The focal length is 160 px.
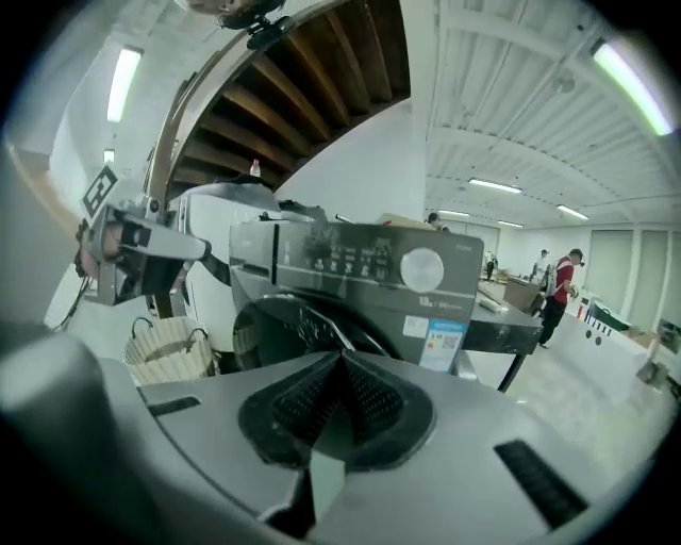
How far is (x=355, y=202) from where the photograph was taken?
1.650 metres

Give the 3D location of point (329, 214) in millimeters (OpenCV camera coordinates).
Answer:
(-156, -647, 1749)

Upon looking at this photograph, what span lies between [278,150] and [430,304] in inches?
76.92

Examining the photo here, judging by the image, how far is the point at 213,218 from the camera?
0.575 metres

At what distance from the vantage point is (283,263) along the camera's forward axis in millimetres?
325

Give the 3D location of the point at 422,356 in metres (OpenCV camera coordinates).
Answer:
(0.143, 0.151, 0.253)

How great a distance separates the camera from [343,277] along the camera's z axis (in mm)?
282

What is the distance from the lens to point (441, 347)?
0.244m

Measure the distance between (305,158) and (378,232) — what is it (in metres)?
1.939

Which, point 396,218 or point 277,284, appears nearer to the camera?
point 277,284

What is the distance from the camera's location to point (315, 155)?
160.7cm

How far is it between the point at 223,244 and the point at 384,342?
0.730 metres

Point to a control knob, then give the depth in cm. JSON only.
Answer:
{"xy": [422, 269], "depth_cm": 22.7}

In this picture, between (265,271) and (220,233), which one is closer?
(265,271)

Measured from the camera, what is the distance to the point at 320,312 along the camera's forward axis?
26.9 cm

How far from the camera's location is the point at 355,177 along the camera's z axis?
5.186 ft

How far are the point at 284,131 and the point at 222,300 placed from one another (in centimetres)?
152.3

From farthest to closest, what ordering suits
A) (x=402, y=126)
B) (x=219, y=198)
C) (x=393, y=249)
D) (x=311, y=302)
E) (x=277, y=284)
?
(x=402, y=126)
(x=219, y=198)
(x=277, y=284)
(x=311, y=302)
(x=393, y=249)

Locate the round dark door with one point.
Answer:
(285,329)
